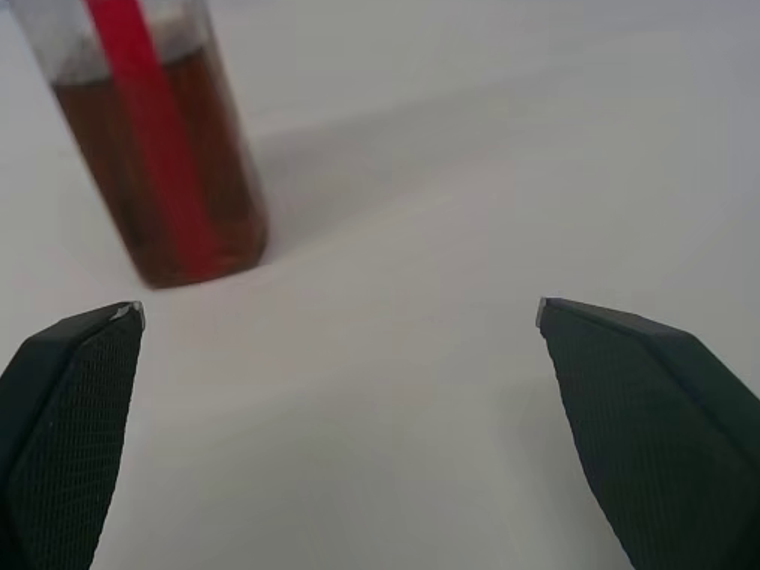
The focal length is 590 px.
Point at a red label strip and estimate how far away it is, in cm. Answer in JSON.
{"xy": [178, 204], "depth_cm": 16.9}
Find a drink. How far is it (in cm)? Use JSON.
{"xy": [92, 103], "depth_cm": 15.1}
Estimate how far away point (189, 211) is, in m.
0.170
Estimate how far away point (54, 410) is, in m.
0.066
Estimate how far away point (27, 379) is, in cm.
6.9
